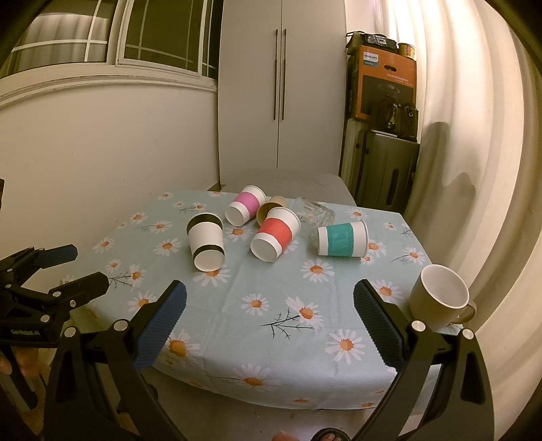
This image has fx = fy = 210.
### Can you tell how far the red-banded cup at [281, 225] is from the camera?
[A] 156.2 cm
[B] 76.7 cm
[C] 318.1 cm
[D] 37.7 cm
[D] 37.7 cm

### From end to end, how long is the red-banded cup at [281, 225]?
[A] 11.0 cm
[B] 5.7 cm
[A] 11.0 cm

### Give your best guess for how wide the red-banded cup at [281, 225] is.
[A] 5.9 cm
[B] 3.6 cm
[A] 5.9 cm

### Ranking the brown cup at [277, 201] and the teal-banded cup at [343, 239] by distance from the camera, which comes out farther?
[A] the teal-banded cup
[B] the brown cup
[B] the brown cup

